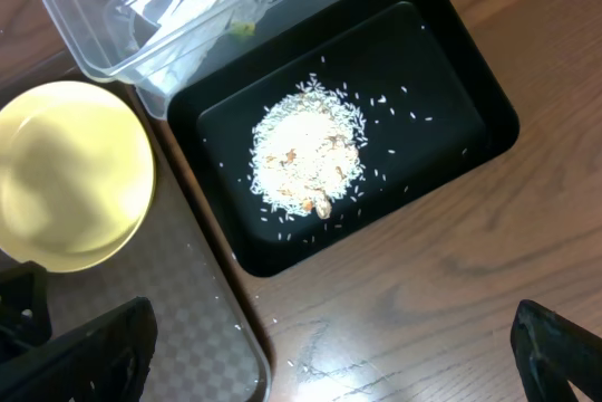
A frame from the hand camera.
How far left/right, up/down and in/out from the fingertips is the black tray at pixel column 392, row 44?
Should be 6.0 centimetres right, 6.3 centimetres up and 31.1 centimetres forward.
What lateral offset separates the round yellow plate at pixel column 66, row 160 from the gripper's fingertips?
Approximately 27.3 centimetres left.
So how far away from us is the round yellow plate in this picture?
Close to 37.0 centimetres.
